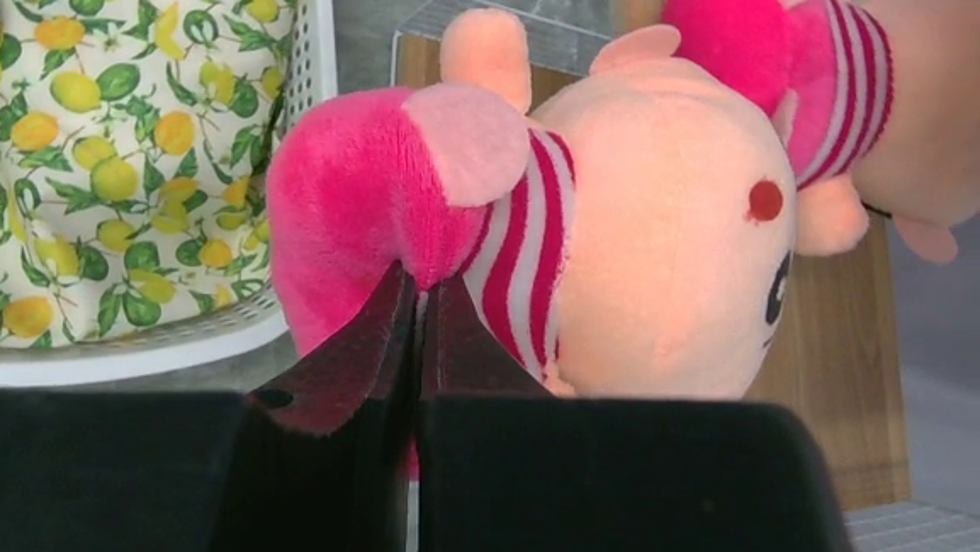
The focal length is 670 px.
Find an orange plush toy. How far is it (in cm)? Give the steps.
Pixel: (615, 225)
Edge pixels: (269, 177), (792, 226)
Size in the image = √((792 − 269)² + (226 − 177)²) = 525 px
Real size ≈ 13.2 cm
Depth = focal length × real size ÷ size in the image = 670 × 13.2 ÷ 525 = 16.8 cm
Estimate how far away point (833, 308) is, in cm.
32.4
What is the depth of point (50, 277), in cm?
32.2
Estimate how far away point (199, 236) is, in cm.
39.1
